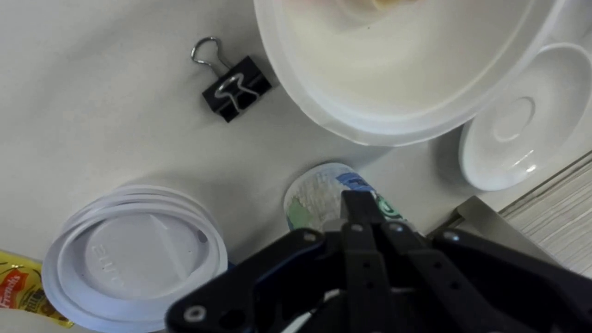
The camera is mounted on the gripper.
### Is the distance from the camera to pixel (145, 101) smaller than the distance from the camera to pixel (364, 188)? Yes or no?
Yes

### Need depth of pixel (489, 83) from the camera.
17 cm

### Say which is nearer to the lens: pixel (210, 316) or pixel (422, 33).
Pixel (210, 316)

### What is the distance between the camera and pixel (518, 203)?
34 cm

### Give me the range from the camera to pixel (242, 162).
21 cm

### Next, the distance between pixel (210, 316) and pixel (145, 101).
13 cm

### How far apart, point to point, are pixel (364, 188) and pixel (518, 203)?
22 cm

